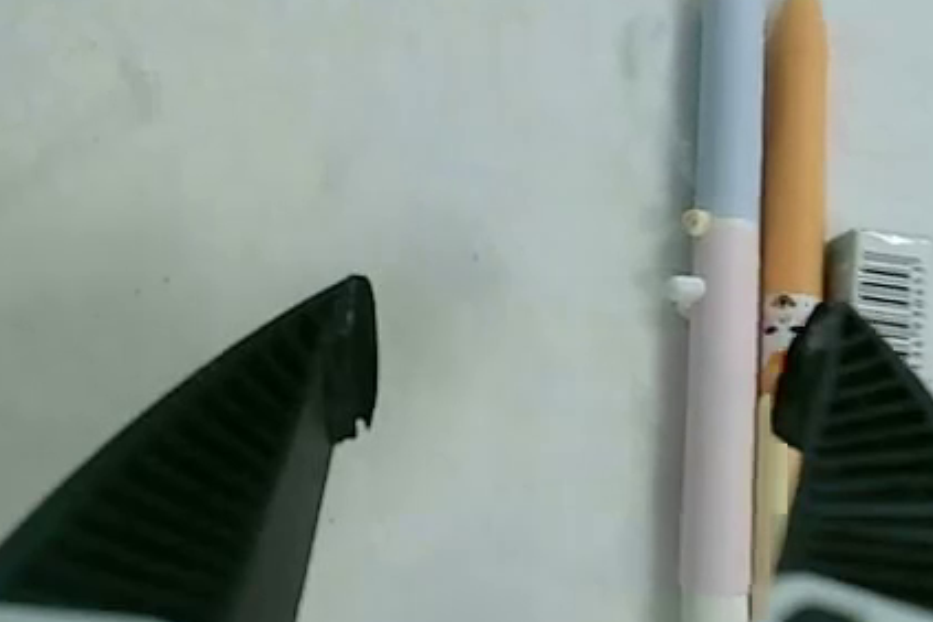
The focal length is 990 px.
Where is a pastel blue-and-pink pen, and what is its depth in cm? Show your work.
Location: (713, 307)
Edge pixels: (681, 312), (756, 313)
Apparent size = sqrt((756 - 681)**2 + (313 - 312)**2) = 75 px
Physical size ~ 1.4 cm
Depth = focal length * physical size / apparent size = 990 * 1.4 / 75 = 18.5 cm
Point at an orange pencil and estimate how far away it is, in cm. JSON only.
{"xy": [795, 153], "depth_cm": 19.9}
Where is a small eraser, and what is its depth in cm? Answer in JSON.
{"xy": [887, 294], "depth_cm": 18.6}
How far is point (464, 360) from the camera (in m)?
0.19
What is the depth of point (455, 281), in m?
0.20
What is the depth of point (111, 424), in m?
0.19
